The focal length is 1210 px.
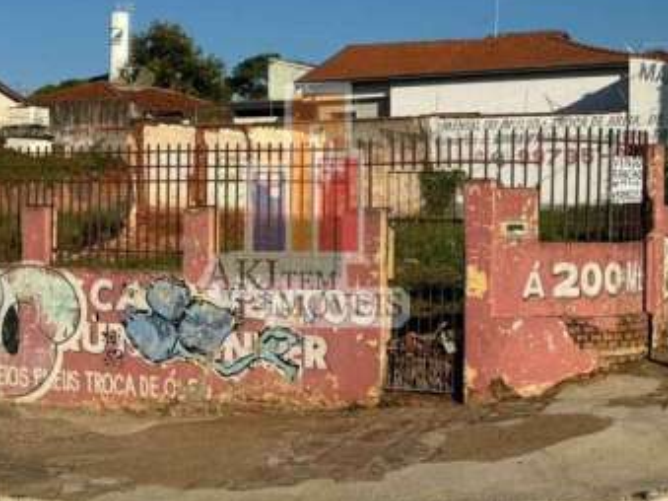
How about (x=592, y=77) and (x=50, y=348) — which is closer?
(x=50, y=348)

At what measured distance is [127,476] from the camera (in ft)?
32.9

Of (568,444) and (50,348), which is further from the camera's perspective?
(50,348)

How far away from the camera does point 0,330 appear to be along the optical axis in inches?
532

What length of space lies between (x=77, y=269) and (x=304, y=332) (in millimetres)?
2669

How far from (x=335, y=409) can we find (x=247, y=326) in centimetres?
125

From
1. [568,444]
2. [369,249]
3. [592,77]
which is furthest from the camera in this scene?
[592,77]

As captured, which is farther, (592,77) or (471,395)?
(592,77)

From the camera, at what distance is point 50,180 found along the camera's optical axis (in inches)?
528

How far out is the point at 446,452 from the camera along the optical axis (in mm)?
10241

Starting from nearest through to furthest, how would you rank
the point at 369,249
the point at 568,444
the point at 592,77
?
the point at 568,444 < the point at 369,249 < the point at 592,77

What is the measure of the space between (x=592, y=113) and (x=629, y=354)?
19813 mm

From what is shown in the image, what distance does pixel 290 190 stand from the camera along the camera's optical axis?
13405 millimetres

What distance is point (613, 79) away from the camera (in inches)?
1436

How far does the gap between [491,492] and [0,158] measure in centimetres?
748

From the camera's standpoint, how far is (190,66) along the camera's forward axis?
6204 cm

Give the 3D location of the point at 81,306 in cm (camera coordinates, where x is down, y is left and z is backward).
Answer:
(61, 273, -1307)

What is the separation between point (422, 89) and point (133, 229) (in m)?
28.4

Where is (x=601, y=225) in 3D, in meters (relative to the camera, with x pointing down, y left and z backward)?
(-0.26, -2.83, -12.93)

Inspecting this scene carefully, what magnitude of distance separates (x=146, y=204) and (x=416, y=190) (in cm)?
337

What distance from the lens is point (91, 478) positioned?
1003 cm

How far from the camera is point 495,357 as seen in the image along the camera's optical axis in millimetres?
11868

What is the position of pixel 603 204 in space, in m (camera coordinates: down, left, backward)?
(-0.49, -2.86, -12.96)
